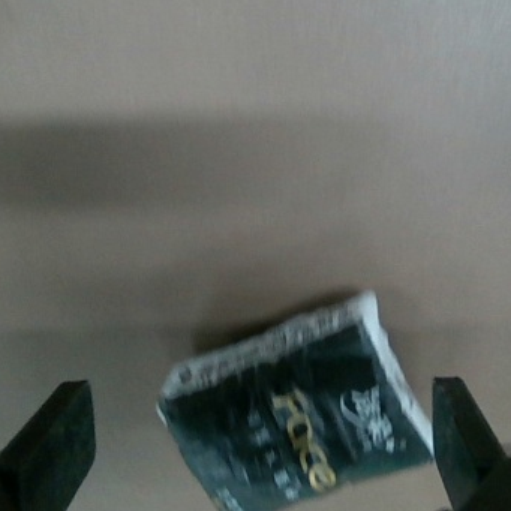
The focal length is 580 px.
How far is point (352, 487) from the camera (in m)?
0.208
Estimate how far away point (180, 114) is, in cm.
18.6
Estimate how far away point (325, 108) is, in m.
0.183
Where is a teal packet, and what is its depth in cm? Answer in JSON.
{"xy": [279, 417], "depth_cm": 17.0}
